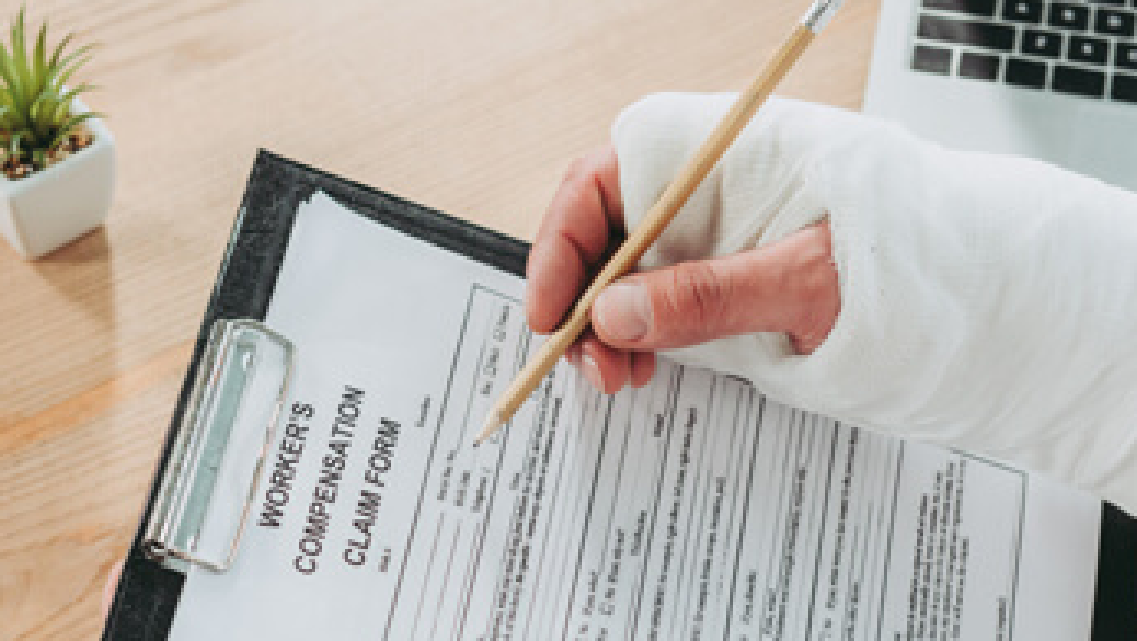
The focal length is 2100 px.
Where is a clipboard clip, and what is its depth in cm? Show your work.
Position in the image: (221, 448)
Opposite edges: (179, 570), (261, 323)
Apparent span = sqrt((261 - 179)^2 + (570 - 323)^2) = 260 px
Actual span: about 8.4 cm
Depth = focal length * actual span / apparent span = 2100 * 8.4 / 260 = 67.8 cm
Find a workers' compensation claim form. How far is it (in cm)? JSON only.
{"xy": [652, 629], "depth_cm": 69.7}
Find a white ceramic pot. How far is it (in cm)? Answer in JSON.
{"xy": [44, 192], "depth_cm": 71.8}
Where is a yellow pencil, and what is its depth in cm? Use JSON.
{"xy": [665, 208], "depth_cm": 68.5}
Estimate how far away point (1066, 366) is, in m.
0.721
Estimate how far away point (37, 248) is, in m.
0.747
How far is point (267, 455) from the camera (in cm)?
68.0
